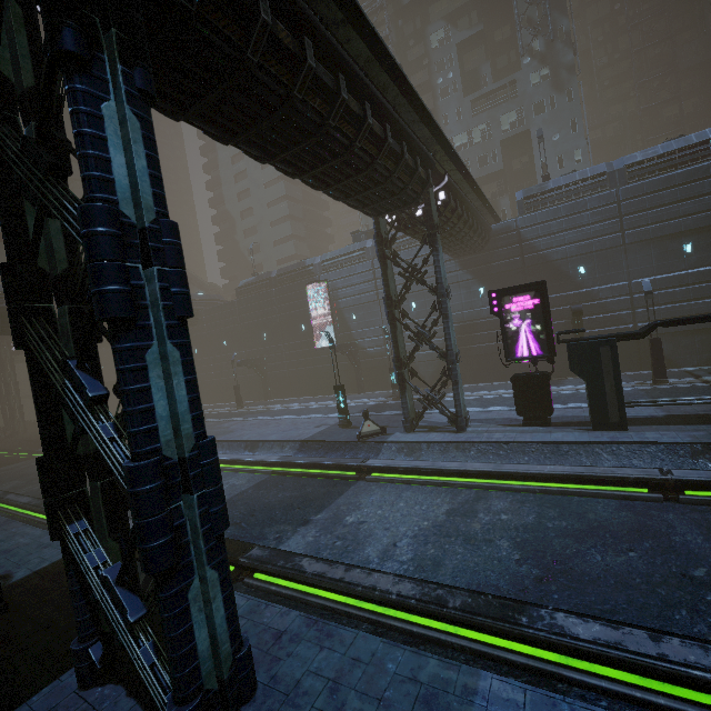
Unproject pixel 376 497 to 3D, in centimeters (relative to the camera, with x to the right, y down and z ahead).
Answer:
(77, 530, 1330)

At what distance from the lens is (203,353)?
45312mm

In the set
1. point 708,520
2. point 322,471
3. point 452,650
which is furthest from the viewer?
point 322,471

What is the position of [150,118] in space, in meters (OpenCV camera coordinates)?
(-2.75, -3.18, 4.77)

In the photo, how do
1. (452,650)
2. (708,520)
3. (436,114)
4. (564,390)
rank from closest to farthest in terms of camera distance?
(452,650) → (708,520) → (564,390) → (436,114)

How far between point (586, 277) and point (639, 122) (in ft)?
154

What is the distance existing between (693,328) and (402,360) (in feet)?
62.1

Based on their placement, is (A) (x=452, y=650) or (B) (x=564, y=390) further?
(B) (x=564, y=390)

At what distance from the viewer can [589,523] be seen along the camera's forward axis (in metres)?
9.59

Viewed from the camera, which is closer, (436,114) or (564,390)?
(564,390)

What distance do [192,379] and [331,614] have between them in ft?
20.5

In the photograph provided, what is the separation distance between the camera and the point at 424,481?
13586 mm

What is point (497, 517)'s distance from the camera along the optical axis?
10633 mm

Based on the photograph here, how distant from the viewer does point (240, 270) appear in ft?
196

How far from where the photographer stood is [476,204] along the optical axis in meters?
22.3

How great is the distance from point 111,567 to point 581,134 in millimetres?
46494

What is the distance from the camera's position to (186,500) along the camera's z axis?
4727 mm

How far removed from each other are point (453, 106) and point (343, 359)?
31875 millimetres

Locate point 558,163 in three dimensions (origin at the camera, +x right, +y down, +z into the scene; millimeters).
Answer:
(20656, -19524, 36219)

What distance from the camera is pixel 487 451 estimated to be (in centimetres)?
1418

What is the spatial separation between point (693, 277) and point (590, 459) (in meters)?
17.5

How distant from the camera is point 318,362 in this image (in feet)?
119

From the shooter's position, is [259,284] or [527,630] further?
[259,284]
